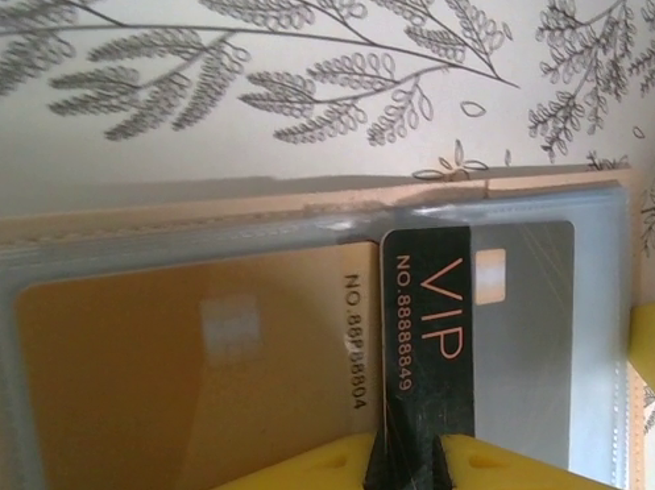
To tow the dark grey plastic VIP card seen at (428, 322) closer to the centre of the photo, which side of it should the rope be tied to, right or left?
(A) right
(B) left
(B) left
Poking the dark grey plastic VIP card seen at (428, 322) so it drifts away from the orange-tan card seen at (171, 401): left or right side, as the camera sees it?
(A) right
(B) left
(B) left
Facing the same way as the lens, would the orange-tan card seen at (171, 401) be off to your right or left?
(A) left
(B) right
(A) left
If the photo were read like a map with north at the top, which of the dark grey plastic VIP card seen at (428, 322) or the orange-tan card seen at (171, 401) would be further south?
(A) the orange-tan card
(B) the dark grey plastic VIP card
(A) the orange-tan card
